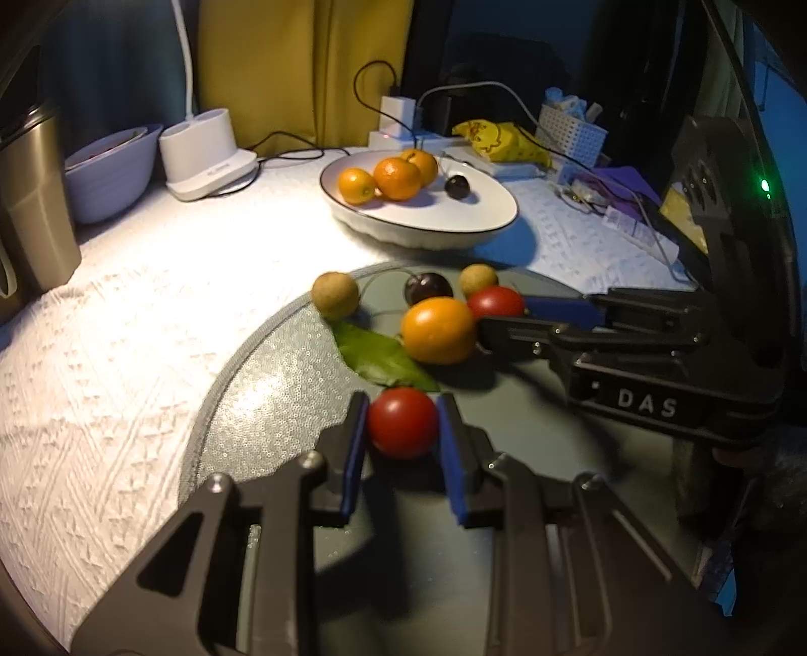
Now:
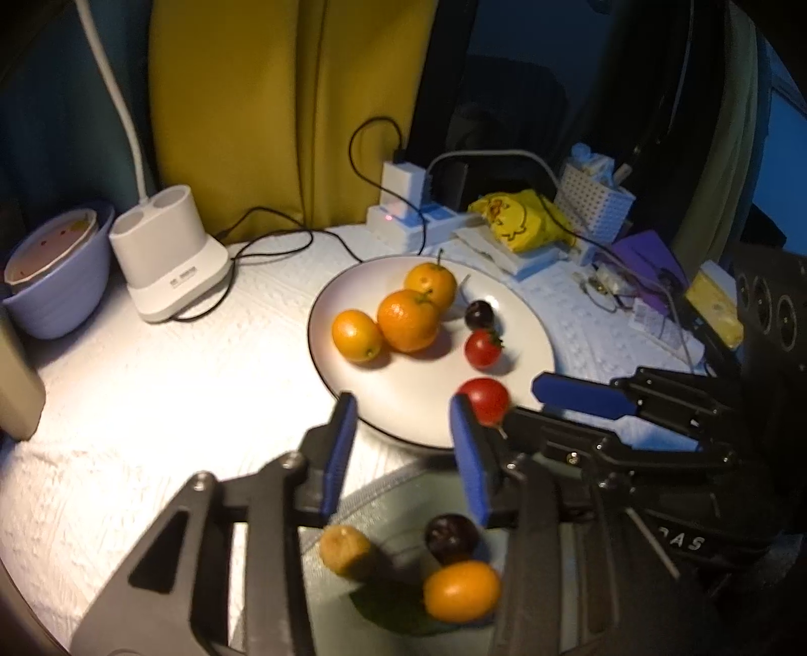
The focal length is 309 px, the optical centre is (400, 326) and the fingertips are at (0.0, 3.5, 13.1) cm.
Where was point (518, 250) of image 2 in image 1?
[495, 159]
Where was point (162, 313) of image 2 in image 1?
[198, 192]
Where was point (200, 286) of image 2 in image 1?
[232, 173]
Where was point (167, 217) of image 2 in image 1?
[208, 125]
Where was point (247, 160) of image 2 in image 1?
[274, 91]
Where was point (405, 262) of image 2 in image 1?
[398, 152]
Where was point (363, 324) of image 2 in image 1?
[362, 175]
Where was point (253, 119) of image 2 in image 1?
[281, 60]
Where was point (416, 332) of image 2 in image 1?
[403, 179]
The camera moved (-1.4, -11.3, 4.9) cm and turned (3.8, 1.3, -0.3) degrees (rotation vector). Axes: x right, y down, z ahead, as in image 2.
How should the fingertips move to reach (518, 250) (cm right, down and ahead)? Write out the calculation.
Same point in image 1: (495, 159)
Lens distortion: too large to triangulate
Depth by eye ~ 32.6 cm
Right of the camera ~ 13.4 cm
Down from the camera ~ -8.6 cm
Offset = (right, down, depth) - fingertips = (13.4, -8.6, 32.6) - (0.0, 3.5, 13.1) = (13.4, -12.1, 19.5) cm
Between the fingers? no
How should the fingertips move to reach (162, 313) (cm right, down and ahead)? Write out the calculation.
Same point in image 1: (198, 192)
Lens distortion: too large to triangulate
Depth by eye ~ 20.0 cm
Right of the camera ~ -19.7 cm
Down from the camera ~ -1.0 cm
Offset = (right, down, depth) - fingertips = (-19.7, -1.0, 20.0) - (0.0, 3.5, 13.1) = (-19.7, -4.5, 6.9) cm
Between the fingers? no
